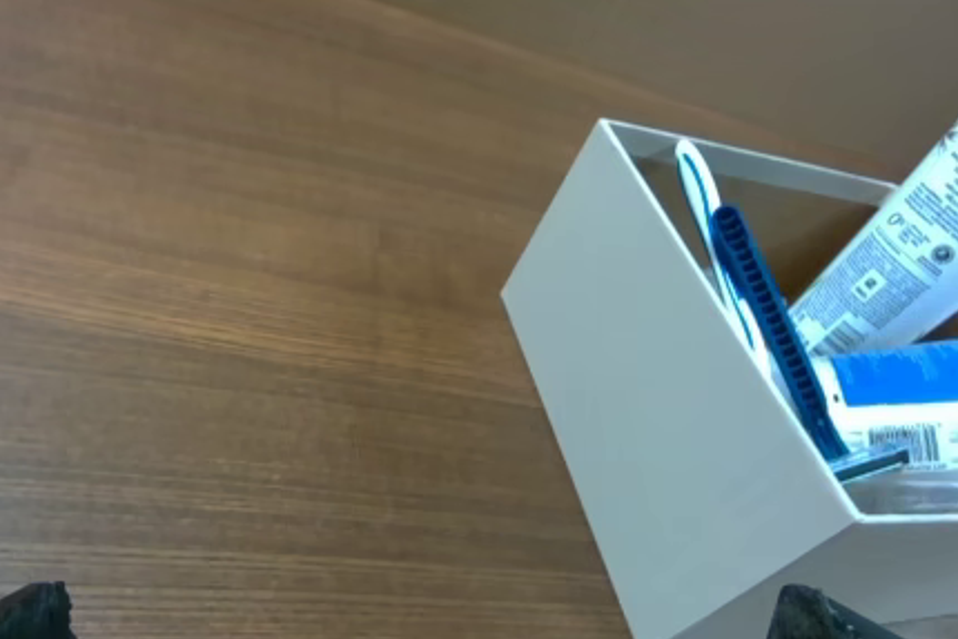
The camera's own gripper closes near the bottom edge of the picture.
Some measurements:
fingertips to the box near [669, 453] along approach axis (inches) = 5.4
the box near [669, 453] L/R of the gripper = right
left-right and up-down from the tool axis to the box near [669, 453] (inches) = right 3.3 and down 2.5
